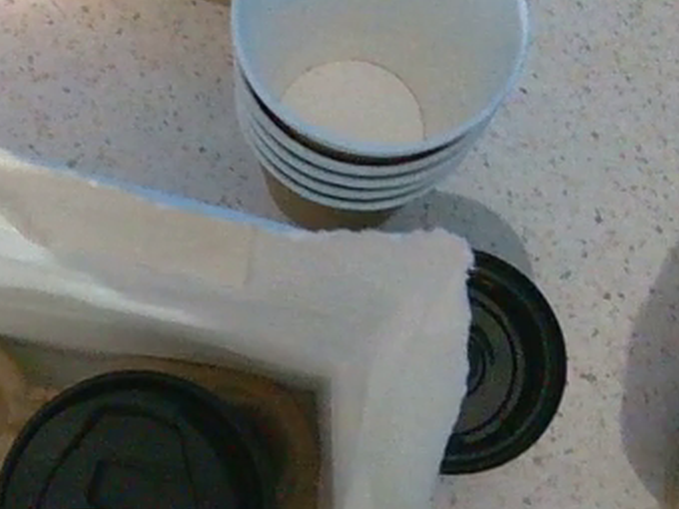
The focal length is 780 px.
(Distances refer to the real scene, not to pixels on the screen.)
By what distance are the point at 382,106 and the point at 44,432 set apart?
18.2 cm

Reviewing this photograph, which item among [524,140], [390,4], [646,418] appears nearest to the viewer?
[390,4]

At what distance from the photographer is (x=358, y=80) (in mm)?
322

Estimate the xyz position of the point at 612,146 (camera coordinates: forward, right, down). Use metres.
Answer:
(0.391, 0.128, -0.051)

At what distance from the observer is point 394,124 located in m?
0.320

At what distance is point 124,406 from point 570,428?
0.210 meters

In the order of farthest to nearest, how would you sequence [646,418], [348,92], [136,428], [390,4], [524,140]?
[524,140]
[646,418]
[348,92]
[390,4]
[136,428]

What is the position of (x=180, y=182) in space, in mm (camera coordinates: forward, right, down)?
(365, -76, -34)

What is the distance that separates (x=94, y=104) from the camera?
1.216 ft

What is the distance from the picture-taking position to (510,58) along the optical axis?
0.239 m

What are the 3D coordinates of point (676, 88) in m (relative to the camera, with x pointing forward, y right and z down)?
(0.403, 0.162, -0.081)

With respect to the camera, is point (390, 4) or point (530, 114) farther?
point (530, 114)

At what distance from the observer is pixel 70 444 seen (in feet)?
0.730

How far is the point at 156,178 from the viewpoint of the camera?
0.364m

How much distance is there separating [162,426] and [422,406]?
0.157m

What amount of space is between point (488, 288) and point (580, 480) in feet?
0.314

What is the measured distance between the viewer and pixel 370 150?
0.738 feet

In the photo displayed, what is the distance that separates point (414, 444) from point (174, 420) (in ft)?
0.505

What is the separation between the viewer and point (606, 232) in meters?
0.380

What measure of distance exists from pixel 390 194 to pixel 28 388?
0.499 feet

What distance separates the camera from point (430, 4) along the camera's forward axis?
0.276 meters

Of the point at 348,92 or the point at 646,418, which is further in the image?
the point at 646,418

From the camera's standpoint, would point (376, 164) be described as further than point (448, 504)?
No
